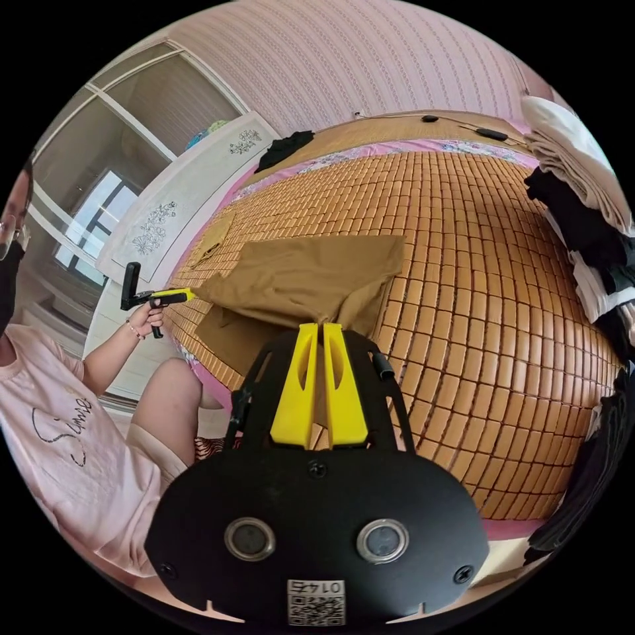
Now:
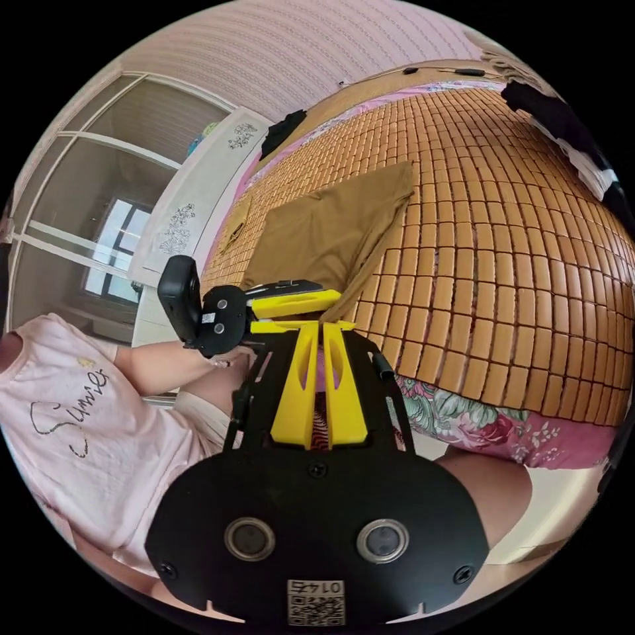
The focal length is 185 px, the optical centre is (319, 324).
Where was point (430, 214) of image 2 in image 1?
[410, 318]
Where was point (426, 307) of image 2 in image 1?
hidden
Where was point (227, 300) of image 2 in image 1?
moved
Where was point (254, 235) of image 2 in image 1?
[227, 263]
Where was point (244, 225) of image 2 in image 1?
[220, 246]
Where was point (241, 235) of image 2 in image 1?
[215, 256]
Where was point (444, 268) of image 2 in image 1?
[408, 385]
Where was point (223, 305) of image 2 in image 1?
moved
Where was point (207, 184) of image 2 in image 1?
[196, 185]
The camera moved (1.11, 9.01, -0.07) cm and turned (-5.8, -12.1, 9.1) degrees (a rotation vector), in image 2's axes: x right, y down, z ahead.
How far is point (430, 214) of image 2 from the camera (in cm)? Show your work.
Match in image 1: (410, 318)
Lens distortion: too large to triangulate
Estimated depth ≈ 18.6 cm
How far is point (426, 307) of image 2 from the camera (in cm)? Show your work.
Match in image 1: hidden, so can't triangulate
Estimated depth ≈ 17.5 cm
